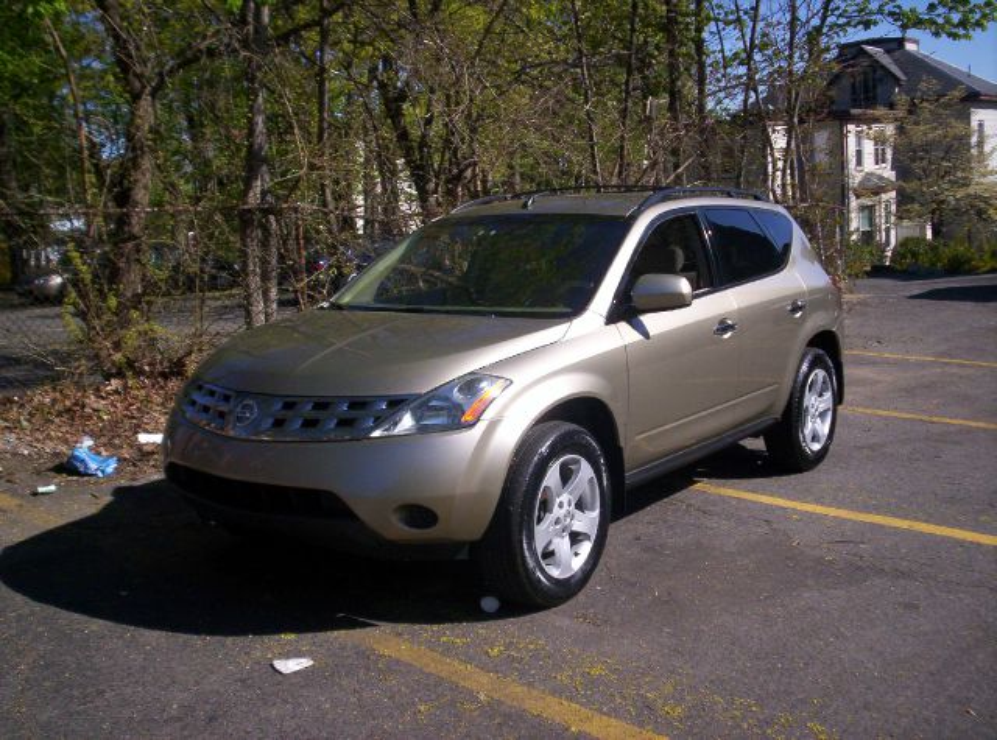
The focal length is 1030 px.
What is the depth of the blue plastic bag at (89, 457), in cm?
660.9
